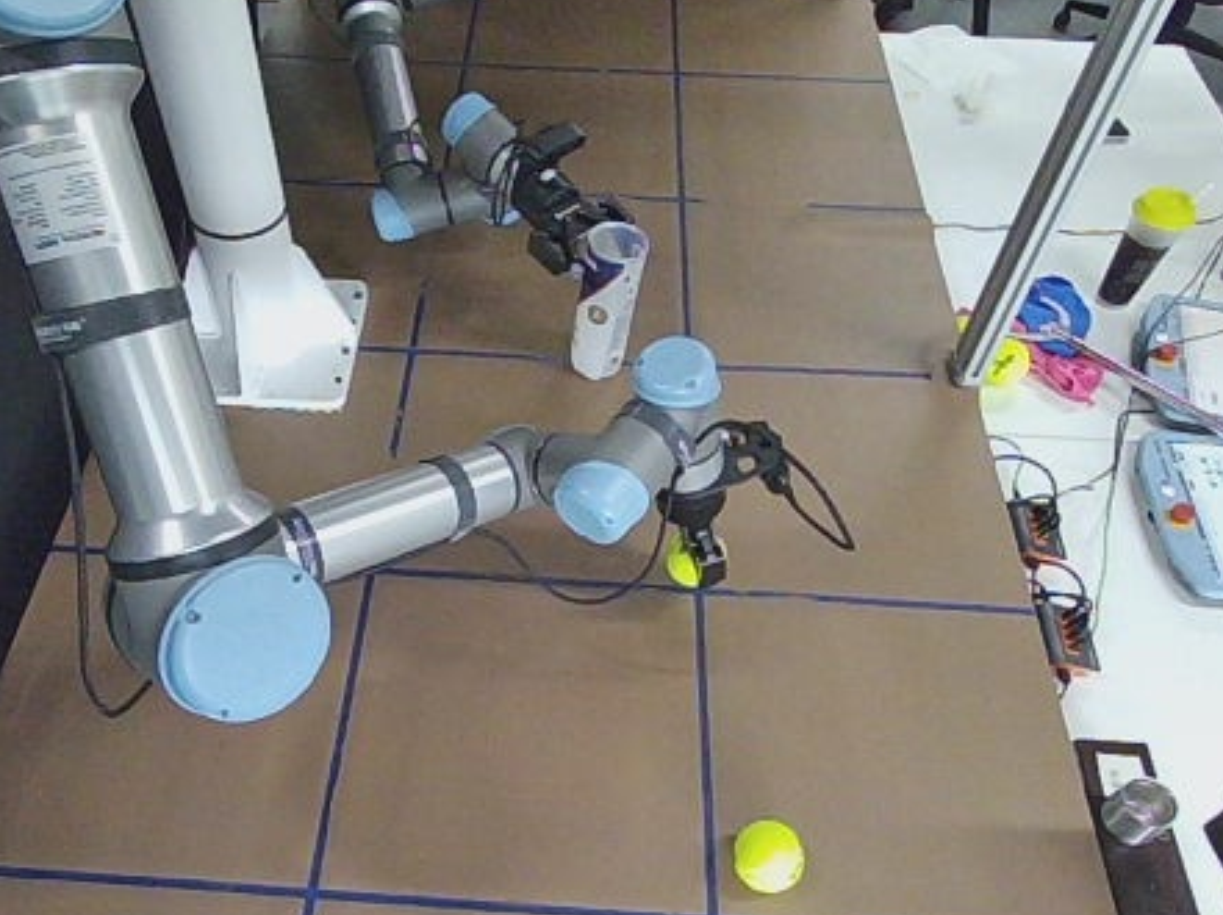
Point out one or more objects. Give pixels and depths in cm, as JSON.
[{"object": "aluminium frame post", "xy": [1146, 6], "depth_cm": 101.6}, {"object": "spare tennis ball on desk", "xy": [1013, 361], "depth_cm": 155.0}, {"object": "dark bottle yellow lid", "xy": [1157, 214], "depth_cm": 156.2}, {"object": "small metal cup", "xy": [1135, 811], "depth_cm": 108.3}]
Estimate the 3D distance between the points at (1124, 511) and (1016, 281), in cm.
39.6
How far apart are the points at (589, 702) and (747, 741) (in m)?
0.178
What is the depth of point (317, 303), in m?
1.407
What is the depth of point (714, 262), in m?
1.611
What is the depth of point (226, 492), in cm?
66.9
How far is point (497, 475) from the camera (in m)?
0.967
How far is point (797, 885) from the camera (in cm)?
102.4
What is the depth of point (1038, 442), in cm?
152.8
